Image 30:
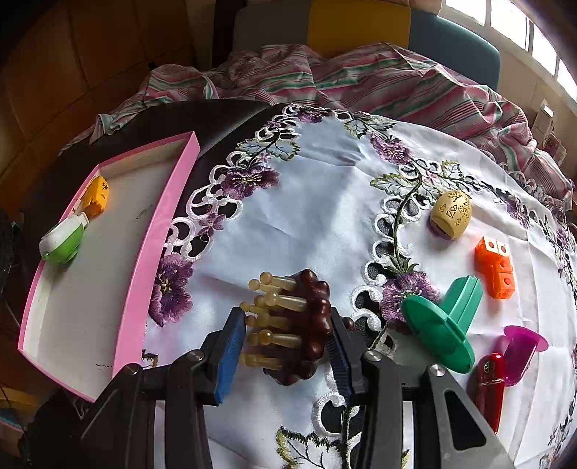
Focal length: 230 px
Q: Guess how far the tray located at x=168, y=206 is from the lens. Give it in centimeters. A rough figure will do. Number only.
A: 18
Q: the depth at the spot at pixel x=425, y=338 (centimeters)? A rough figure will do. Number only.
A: 13
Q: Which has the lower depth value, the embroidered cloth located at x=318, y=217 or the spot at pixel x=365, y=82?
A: embroidered cloth located at x=318, y=217
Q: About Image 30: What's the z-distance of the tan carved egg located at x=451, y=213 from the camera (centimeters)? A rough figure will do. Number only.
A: 18
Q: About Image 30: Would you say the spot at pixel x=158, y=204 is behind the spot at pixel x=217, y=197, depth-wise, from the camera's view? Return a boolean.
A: False
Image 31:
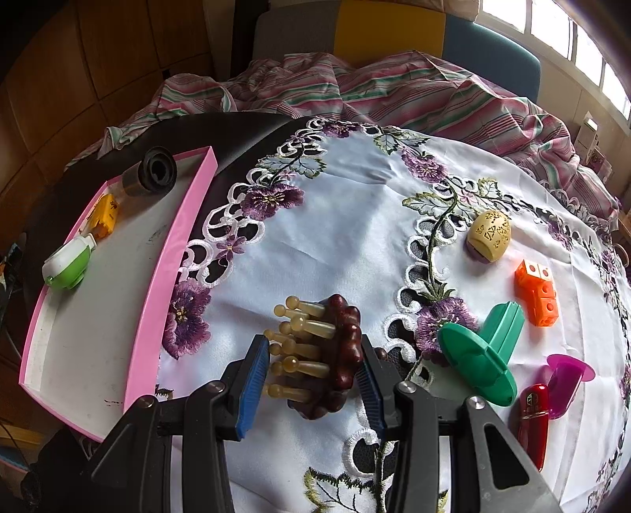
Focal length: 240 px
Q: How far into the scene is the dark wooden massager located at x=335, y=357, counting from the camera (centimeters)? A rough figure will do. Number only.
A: 10
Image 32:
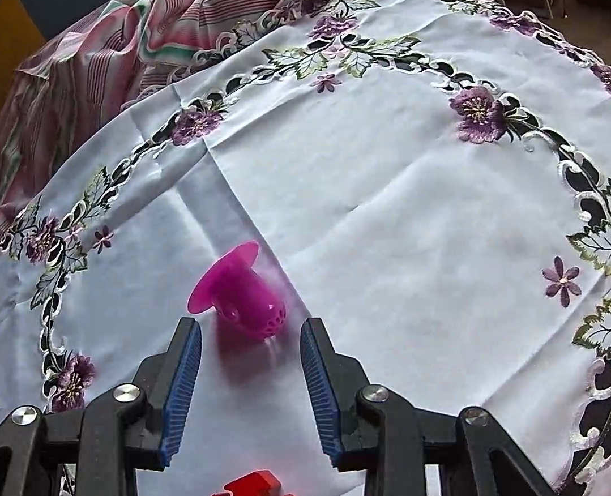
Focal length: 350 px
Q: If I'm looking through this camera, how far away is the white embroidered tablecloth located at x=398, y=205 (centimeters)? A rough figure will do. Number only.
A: 22
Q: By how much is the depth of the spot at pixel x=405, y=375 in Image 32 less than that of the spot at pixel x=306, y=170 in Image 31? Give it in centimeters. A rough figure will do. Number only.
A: 8
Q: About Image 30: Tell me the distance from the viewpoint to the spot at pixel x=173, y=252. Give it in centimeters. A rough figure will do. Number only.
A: 17
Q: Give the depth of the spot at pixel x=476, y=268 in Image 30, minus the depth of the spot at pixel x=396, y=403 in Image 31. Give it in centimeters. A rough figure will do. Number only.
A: 9
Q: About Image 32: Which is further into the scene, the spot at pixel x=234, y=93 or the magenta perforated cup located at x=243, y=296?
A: spot at pixel x=234, y=93
